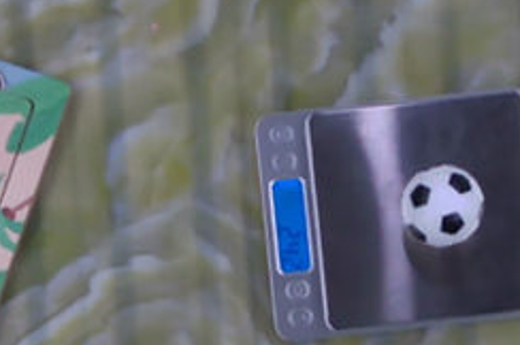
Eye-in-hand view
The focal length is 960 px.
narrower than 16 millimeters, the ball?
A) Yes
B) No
B) No

